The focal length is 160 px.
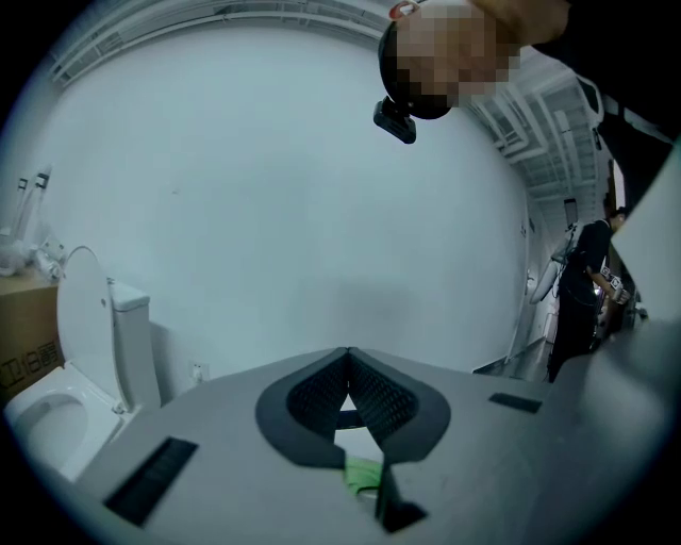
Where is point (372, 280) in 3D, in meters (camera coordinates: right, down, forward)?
(0.115, 0.035, 0.606)

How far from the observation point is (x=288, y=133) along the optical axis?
48.0 cm

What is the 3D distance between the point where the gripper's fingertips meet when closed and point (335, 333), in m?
0.496

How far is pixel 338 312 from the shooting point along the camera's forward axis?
0.571 metres

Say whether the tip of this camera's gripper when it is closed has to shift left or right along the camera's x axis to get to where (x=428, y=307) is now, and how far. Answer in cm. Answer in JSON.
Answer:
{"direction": "right", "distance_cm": 40.2}

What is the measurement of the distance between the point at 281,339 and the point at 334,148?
738 mm

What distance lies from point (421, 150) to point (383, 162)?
297 mm

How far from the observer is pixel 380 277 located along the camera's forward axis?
616 mm

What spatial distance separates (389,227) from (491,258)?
3.021 ft

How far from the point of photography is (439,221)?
71.3 centimetres

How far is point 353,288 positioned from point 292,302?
0.735 feet

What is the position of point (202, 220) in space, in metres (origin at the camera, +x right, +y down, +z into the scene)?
(-0.456, -0.165, 0.413)

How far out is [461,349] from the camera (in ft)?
2.733

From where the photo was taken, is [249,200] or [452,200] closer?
[249,200]

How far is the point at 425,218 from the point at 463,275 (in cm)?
41.9

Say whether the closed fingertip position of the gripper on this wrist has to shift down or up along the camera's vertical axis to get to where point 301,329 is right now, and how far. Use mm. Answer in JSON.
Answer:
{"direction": "down", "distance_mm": 150}

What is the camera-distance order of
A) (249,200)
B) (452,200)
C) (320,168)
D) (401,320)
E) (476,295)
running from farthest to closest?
1. (476,295)
2. (452,200)
3. (401,320)
4. (320,168)
5. (249,200)

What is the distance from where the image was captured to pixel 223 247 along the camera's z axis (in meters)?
0.442

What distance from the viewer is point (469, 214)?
2.640ft

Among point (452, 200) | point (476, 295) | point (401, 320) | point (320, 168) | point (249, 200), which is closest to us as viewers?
point (249, 200)

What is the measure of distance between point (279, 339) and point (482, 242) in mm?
1273

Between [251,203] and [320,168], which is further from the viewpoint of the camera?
[320,168]

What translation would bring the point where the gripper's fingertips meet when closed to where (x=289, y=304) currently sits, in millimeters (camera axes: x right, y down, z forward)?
(-185, 60, 407)

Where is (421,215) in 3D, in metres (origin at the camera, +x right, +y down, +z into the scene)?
(0.364, -0.257, 0.673)

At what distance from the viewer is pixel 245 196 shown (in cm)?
45.4

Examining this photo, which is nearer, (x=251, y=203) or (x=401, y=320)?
(x=251, y=203)

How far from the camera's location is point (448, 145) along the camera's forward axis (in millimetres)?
749
